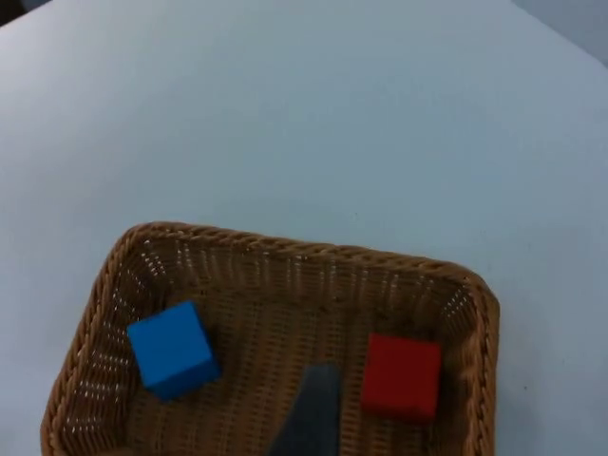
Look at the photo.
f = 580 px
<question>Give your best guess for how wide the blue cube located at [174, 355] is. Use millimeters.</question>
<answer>49</answer>
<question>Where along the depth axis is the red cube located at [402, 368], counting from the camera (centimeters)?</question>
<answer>39.7</answer>
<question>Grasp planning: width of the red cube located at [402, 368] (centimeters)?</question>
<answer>4.9</answer>
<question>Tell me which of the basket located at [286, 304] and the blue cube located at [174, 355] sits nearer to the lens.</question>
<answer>blue cube</answer>
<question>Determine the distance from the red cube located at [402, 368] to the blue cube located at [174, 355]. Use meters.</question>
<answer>0.160</answer>
